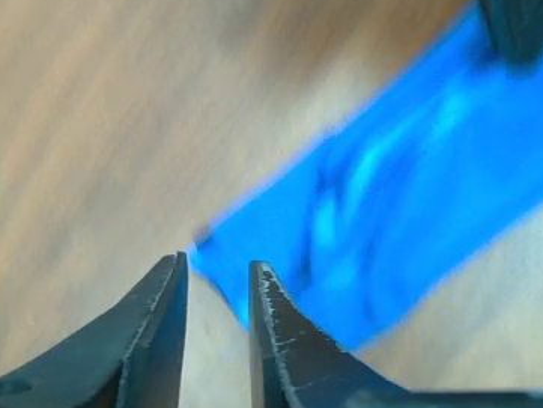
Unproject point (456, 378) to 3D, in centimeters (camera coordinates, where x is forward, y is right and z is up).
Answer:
(26.2, 8.1, -7.6)

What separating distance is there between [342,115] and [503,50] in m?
0.075

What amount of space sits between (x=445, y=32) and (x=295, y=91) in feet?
0.247

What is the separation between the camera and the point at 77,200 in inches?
11.34

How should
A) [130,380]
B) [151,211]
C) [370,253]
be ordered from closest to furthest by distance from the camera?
[130,380] < [370,253] < [151,211]

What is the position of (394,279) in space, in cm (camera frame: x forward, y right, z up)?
(24.9, 5.1, -3.1)

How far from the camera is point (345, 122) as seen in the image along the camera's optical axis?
10.83 inches

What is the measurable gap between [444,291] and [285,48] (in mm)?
135

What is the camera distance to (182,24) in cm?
28.8

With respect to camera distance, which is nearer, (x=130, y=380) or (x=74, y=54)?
(x=130, y=380)

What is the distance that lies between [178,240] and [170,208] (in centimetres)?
1.6

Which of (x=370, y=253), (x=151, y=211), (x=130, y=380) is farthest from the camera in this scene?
(x=151, y=211)

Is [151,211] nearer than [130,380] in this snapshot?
No

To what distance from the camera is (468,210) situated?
0.824ft

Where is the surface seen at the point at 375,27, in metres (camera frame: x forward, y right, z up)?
(0.277, 0.049, 0.084)

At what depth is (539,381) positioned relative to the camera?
25.8cm

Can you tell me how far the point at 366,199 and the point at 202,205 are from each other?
0.078 metres

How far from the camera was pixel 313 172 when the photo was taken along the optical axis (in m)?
0.269

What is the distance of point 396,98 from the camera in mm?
269

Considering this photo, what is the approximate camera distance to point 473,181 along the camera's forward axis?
25.3 cm

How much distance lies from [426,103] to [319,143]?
0.168 feet

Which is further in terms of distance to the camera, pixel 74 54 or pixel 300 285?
pixel 74 54

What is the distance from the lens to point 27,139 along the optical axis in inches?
11.56
